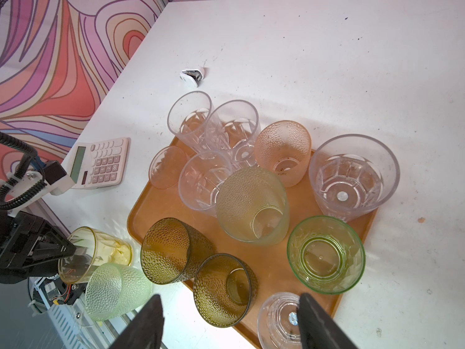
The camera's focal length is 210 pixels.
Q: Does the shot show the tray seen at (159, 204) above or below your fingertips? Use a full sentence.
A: The tray seen at (159, 204) appears above the fingertips in the shot.
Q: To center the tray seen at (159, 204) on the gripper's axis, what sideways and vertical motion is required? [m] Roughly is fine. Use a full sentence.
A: The in-plane displacement from the gripper axis to the tray seen at (159, 204) amounts to 0.13m left and 0.13m down.
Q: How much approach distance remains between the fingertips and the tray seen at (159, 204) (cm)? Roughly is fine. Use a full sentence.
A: The axial distance from the jaws to the tray seen at (159, 204) is 30cm.
